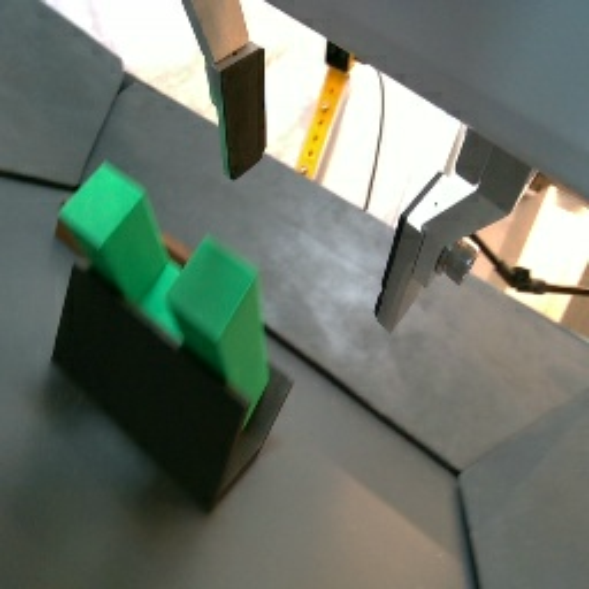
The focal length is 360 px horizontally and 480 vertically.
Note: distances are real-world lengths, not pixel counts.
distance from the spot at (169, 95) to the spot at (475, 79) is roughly 637 millimeters
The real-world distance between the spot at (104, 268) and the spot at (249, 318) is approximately 80 millimeters.
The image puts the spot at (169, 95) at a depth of 610 millimeters.
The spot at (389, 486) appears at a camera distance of 282 millimeters.
